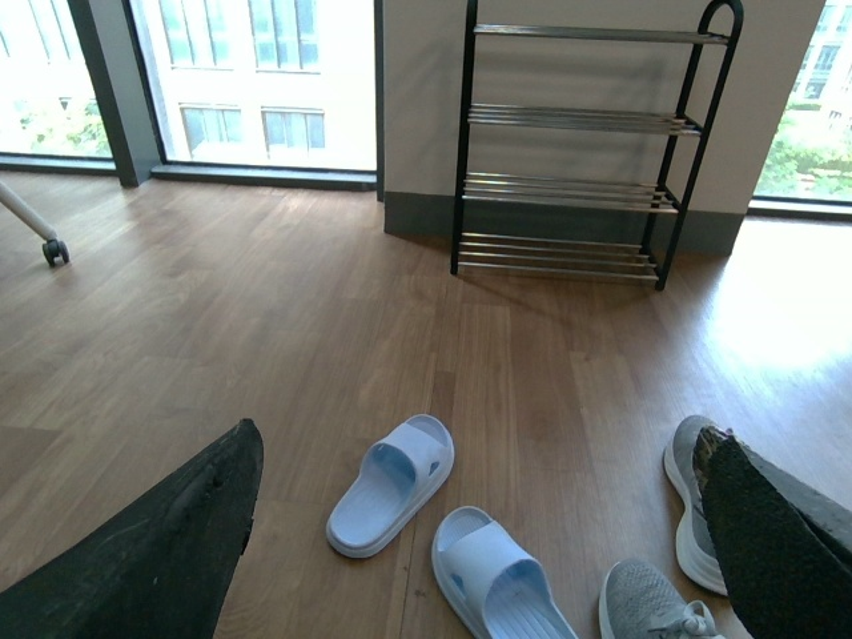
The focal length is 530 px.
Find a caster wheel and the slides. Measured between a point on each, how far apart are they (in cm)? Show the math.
Caster wheel: at (53, 250), depth ≈ 128.5 cm
Slides: at (392, 482), depth ≈ 67.5 cm
Offset across the image ≈ 94.6 cm
Depth offset = 128.5 - 67.5 = 61.0 cm
Distance = √(offset across the image² + depth offset²) = √(94.6² + 61.0²) = 112.6 cm
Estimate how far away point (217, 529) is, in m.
0.08
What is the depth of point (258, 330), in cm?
103.5
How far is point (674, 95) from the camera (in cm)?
117.7
